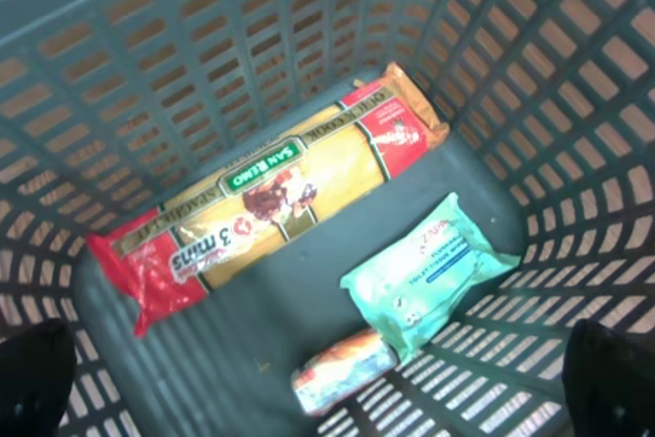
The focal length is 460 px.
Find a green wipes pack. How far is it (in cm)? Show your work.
Pixel: (410, 282)
Endpoints: (369, 324), (477, 229)
Size in the image = sqrt((477 - 369)^2 + (324 - 229)^2) = 144 px
Actual size ≈ 12.5 cm
Distance from the camera = focal length * actual size / size in the image = 460 * 12.5 / 144 = 39.9 cm
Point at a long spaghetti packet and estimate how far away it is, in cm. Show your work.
Pixel: (170, 258)
Endpoints: (116, 285), (430, 106)
Size in the image = sqrt((430 - 116)^2 + (285 - 106)^2) = 361 px
Actual size ≈ 30.8 cm
Distance from the camera = focal length * actual size / size in the image = 460 * 30.8 / 361 = 39.2 cm
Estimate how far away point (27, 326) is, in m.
0.308
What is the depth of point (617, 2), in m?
0.241
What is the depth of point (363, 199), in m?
0.424
